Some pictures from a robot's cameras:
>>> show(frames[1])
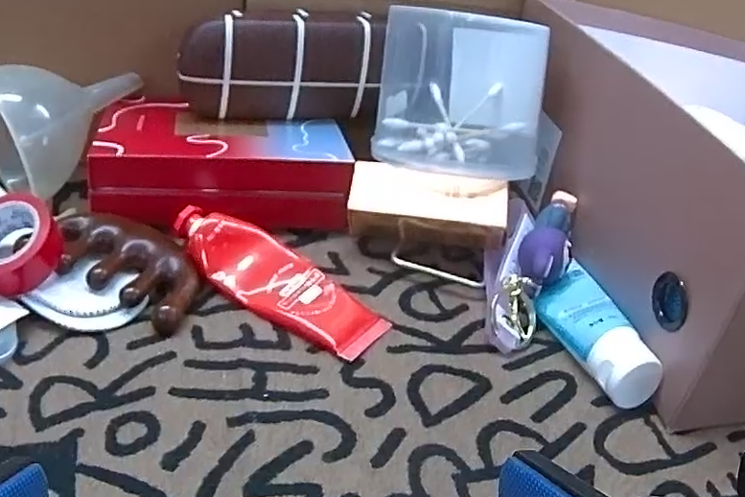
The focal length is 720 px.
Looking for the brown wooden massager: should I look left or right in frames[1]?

left

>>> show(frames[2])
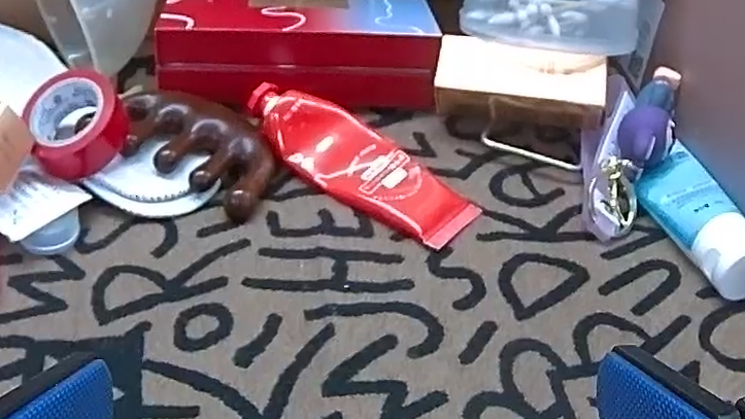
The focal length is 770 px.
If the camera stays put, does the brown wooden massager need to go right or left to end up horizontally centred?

right

